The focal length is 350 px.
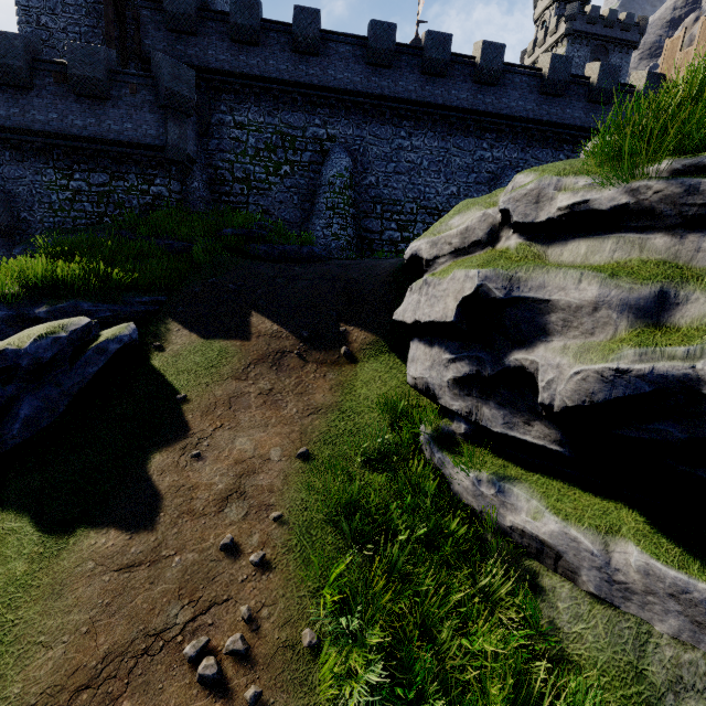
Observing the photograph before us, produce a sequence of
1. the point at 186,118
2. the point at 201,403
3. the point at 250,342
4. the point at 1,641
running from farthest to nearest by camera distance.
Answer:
the point at 186,118 > the point at 250,342 > the point at 201,403 > the point at 1,641

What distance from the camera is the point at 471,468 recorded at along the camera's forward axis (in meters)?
6.09

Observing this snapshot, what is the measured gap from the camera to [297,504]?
620 cm

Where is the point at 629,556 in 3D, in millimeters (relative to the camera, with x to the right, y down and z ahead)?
(3458, 2547, 4418)

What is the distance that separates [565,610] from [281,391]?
6726mm

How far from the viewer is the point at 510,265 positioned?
17.1 feet

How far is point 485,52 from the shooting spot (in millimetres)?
18812

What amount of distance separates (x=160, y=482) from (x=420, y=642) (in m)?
4.76

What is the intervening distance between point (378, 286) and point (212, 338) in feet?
17.9

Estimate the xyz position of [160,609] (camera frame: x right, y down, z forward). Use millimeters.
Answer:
(-2482, 3306, 4551)

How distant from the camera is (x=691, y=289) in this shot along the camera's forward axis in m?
4.04

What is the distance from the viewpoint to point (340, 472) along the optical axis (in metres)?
6.69

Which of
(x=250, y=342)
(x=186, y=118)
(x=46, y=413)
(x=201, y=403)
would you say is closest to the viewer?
(x=46, y=413)

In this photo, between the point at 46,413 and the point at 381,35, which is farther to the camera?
the point at 381,35

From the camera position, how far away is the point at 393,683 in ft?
13.4

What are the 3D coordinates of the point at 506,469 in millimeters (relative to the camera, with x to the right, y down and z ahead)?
(2553, 1930, 5855)

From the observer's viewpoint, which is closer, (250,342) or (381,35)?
(250,342)

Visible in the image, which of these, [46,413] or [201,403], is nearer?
[46,413]

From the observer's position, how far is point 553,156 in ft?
70.6

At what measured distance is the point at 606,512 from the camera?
4816mm

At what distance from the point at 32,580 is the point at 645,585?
7811 mm

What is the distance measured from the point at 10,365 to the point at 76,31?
23.0 meters

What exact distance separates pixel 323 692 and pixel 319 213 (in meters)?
19.6
